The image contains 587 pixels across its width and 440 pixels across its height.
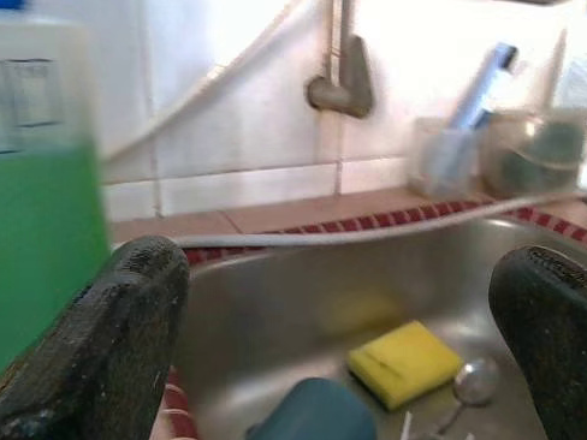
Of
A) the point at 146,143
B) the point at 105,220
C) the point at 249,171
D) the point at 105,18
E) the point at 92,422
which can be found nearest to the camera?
the point at 92,422

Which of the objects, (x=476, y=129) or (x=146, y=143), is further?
(x=476, y=129)

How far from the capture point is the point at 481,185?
53.4 centimetres

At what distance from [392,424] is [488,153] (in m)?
0.29

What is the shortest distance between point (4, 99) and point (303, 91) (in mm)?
351

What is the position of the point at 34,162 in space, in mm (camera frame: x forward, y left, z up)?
(145, 77, 17)

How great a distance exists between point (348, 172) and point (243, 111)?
0.14 m

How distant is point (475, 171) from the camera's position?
52.3 cm

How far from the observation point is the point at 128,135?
40.2cm

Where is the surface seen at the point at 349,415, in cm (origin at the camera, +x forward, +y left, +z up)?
(34.4, -4.0, -14.0)

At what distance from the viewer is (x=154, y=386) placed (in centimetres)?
8.4

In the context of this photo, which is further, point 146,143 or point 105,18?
point 146,143

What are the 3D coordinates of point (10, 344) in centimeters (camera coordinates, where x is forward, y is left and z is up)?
(16.4, 9.5, -4.2)

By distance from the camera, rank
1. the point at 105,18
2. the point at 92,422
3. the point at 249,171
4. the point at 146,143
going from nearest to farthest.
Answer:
the point at 92,422 → the point at 105,18 → the point at 146,143 → the point at 249,171

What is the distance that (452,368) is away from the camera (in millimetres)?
469

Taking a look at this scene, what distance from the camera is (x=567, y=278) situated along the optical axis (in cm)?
8.2

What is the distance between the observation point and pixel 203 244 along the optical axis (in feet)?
1.27

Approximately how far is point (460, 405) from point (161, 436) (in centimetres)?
33.0

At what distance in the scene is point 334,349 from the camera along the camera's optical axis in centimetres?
47.3

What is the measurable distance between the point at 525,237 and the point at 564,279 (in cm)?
45.7

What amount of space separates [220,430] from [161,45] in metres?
0.31

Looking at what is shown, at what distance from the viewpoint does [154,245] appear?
0.313 feet
